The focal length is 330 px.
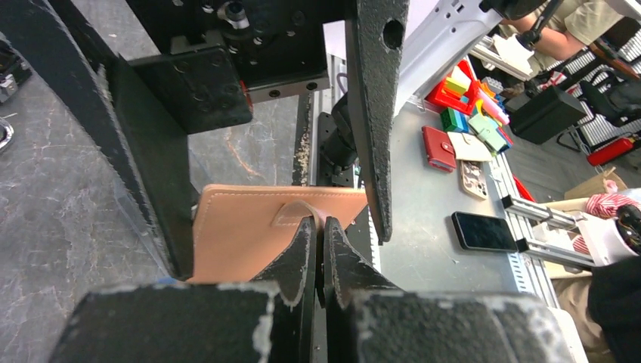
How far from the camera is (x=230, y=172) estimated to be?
501 mm

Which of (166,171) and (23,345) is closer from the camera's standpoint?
(166,171)

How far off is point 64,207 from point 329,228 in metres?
0.40

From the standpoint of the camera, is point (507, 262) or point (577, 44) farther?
point (577, 44)

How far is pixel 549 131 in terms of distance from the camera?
2.97 m

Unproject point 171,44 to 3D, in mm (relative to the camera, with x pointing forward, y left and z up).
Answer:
(138, 66, 59)

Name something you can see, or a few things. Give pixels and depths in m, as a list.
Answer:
- flat tan-brown leather card holder (242,234): 0.178 m

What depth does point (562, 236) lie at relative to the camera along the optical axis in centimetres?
81.6

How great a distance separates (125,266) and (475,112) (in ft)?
2.88

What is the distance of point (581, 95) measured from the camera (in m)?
3.31

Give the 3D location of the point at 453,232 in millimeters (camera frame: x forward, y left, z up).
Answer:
(657, -256, -99)

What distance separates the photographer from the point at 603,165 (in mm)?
3561

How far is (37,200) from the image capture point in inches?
14.52

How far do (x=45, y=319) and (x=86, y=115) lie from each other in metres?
0.33

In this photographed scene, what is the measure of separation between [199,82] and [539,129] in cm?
348.4

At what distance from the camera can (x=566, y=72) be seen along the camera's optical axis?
354.9 centimetres

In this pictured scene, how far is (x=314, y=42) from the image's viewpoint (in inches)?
6.04

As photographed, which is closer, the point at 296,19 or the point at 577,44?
the point at 296,19
